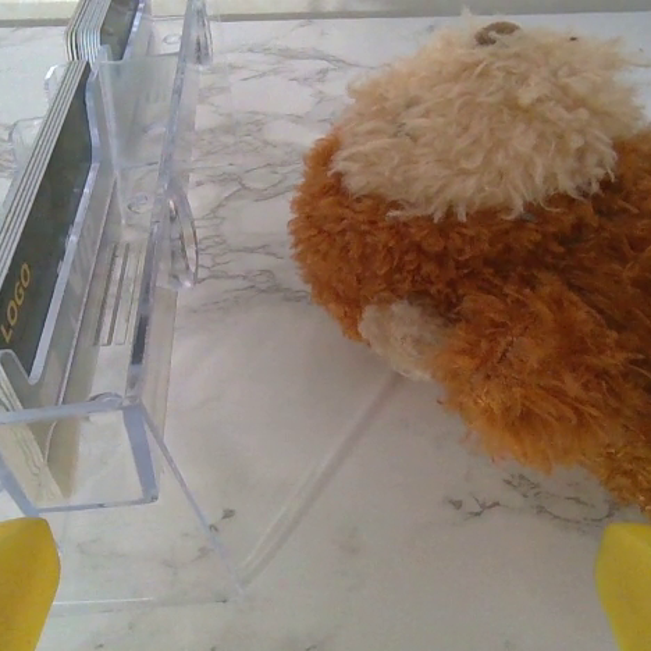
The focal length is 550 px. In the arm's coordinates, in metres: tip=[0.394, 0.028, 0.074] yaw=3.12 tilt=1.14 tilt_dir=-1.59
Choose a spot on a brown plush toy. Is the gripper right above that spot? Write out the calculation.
Brown plush toy: at (540, 253)
Spot straight below the gripper: (332, 635)
Offset right in the image ≈ 0.050 m
Offset up in the image ≈ 0.063 m
Image right, in the arm's axes = (cos(yaw), sin(yaw)) = (cos(3.12), sin(3.12)) = (-1.000, 0.022)
Image up, in the arm's axes = (-sin(yaw), cos(yaw)) = (-0.022, -1.000)
Move = offset right * image right + offset up * image up = 0.050 * (-1.000, 0.022) + 0.063 * (-0.022, -1.000) = (-0.051, -0.062) m
Goal = tip + move = (0.394, 0.028) + (-0.051, -0.062) = (0.343, -0.034) m
Length of the move = sqrt((-0.051)^2 + (-0.062)^2) = 0.080 m
Lined up (within 0.02 m)? 0.080 >= 0.02, so no
